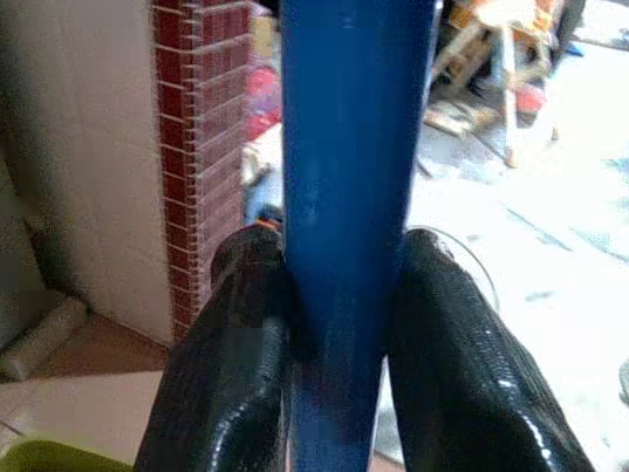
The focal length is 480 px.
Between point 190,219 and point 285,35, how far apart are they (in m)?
0.763

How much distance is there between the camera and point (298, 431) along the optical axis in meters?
0.101

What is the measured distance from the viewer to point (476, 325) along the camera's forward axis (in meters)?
0.068

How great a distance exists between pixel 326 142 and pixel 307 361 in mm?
42

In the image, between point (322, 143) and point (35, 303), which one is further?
point (35, 303)

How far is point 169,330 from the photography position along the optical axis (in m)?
1.001

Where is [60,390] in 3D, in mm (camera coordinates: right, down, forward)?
(-504, 306, 935)

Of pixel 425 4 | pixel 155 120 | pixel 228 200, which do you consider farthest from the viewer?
pixel 228 200

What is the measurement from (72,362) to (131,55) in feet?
2.134

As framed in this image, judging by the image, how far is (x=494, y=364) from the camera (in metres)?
0.062

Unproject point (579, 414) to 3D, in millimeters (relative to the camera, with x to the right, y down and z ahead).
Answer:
(556, 374, 1029)

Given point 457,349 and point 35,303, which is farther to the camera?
point 35,303

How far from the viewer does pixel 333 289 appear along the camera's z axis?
0.078m

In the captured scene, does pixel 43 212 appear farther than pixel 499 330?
Yes

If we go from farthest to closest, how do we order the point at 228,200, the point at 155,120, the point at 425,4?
the point at 228,200 → the point at 155,120 → the point at 425,4

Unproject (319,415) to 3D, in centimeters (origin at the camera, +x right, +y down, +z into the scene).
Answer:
(0.1, 3.6, 9.6)

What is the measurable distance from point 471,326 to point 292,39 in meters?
0.047

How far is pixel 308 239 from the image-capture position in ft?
0.247

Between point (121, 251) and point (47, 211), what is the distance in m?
0.197

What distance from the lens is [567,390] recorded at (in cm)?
107.8

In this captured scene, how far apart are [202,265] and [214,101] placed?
0.987 ft

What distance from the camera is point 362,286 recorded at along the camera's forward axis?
78mm

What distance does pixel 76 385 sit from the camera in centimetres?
94.8
